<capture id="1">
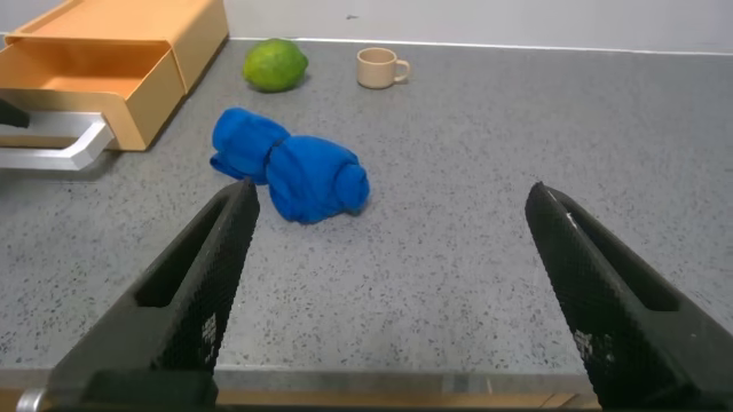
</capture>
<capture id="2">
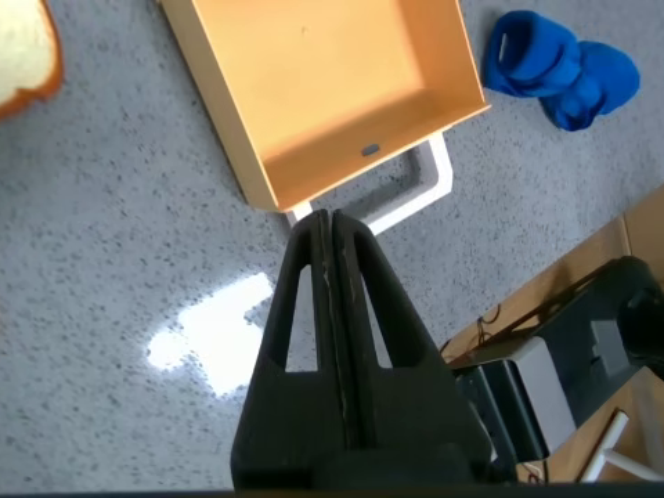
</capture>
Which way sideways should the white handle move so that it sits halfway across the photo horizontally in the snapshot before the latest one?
Right
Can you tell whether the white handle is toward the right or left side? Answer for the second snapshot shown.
Right
